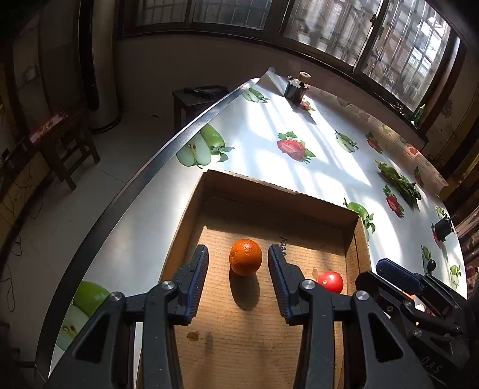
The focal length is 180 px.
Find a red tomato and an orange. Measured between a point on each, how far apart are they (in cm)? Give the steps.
Red tomato: at (331, 280), depth ≈ 15.3 cm
Orange: at (245, 253), depth ≈ 15.1 cm
Difference in the image plane ≈ 9.3 cm
Depth difference = 15.3 - 15.1 = 0.2 cm
Straight-line distance = √(difference in the image plane² + depth difference²) = √(9.3² + 0.2²) = 9.3 cm
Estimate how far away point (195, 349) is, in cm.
11.8
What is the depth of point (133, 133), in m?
1.355
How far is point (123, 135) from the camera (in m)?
1.321
